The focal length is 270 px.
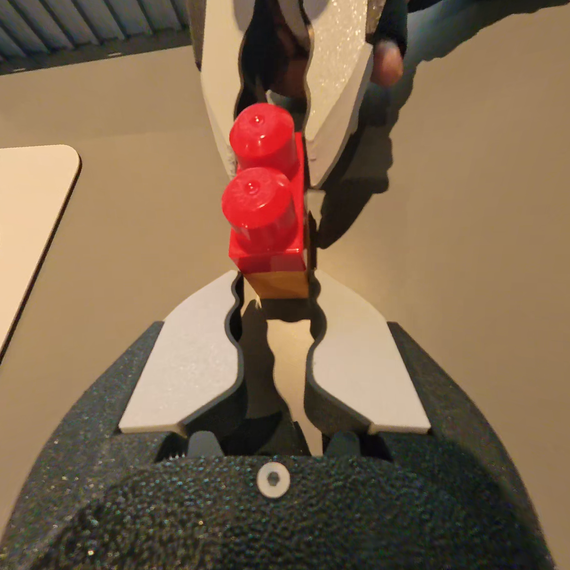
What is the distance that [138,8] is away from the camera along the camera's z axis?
26.6 centimetres

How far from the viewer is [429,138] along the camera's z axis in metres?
0.19

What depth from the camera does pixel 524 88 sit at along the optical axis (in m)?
0.19

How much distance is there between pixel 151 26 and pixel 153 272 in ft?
0.91

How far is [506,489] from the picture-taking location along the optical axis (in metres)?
0.05

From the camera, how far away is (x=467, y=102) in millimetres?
197

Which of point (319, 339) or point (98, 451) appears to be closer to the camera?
point (98, 451)

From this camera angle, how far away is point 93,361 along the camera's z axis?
164 millimetres

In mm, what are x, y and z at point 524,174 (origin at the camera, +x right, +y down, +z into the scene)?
(143, -65, 170)

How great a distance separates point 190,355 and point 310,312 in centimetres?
8.7

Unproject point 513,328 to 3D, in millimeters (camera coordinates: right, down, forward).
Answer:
(115, 22, 139)

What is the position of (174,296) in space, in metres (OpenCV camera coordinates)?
(-0.072, 0.008, 0.173)

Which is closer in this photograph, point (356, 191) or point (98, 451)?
point (98, 451)

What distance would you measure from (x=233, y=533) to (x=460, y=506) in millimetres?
39

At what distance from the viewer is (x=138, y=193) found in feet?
0.69

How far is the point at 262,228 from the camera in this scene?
0.310 ft

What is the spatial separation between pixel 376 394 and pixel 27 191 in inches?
12.10

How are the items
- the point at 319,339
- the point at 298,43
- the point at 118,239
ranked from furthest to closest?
the point at 118,239, the point at 298,43, the point at 319,339

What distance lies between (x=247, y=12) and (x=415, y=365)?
0.531ft

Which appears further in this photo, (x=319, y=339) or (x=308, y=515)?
(x=319, y=339)

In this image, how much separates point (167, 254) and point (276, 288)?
9.3cm

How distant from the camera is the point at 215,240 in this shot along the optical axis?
0.18m

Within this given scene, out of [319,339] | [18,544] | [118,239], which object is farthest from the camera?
[118,239]
